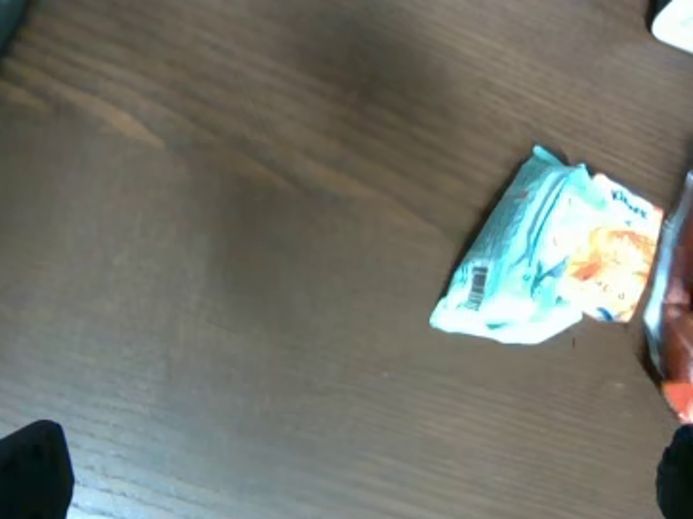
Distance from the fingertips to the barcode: 253 mm.
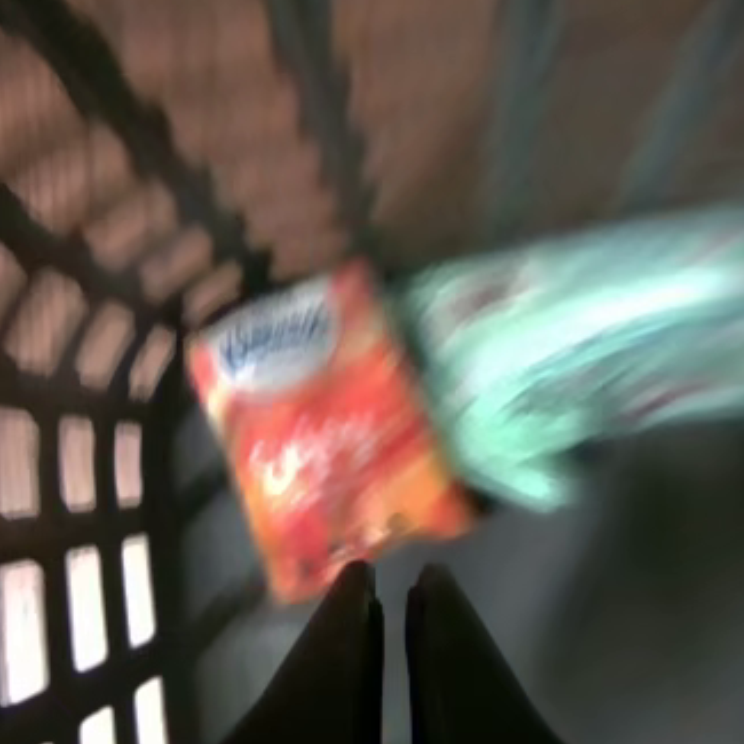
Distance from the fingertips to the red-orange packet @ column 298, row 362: 94 mm.
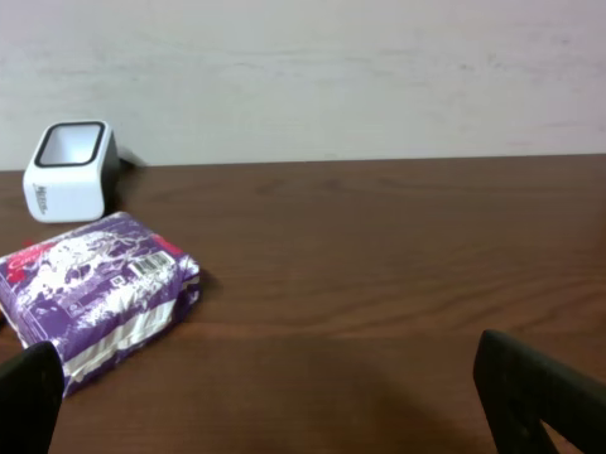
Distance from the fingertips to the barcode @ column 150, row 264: 226 mm.
